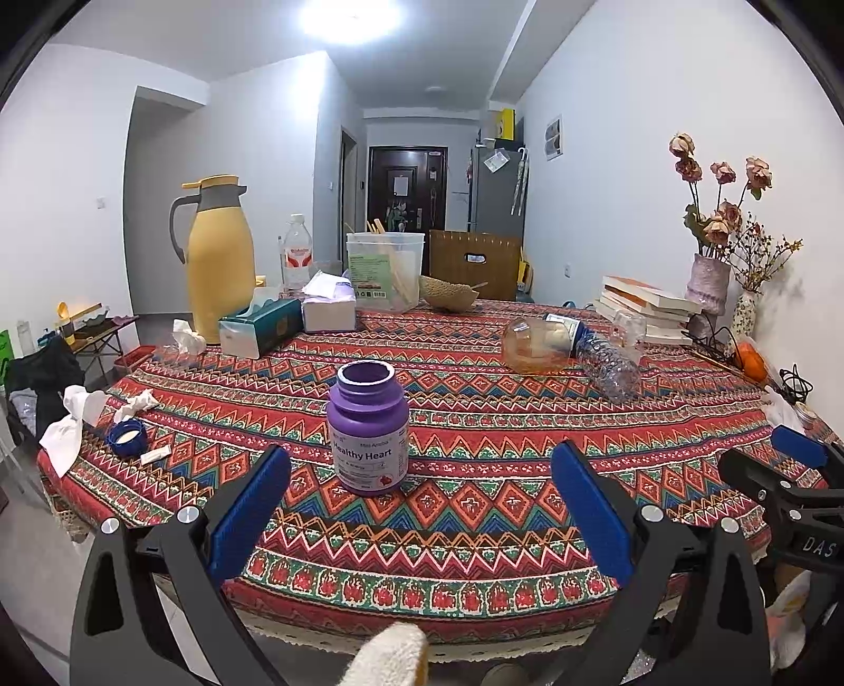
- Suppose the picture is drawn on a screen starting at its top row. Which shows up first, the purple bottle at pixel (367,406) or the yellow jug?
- the yellow jug
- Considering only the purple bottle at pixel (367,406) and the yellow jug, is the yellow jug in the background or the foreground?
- the background
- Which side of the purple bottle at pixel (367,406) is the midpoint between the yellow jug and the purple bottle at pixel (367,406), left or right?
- left
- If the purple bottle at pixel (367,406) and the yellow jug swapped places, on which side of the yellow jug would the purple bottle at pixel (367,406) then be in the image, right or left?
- left
